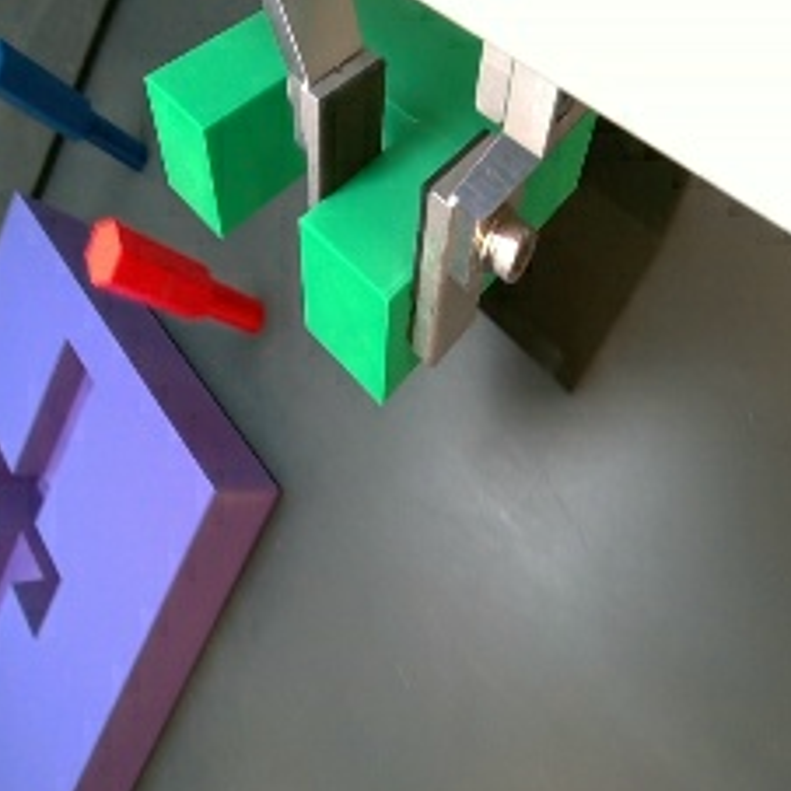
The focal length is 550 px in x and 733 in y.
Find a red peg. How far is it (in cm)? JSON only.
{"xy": [127, 260], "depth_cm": 22.9}
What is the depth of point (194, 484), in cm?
25.6
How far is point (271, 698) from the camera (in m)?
0.288
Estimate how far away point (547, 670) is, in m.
0.225
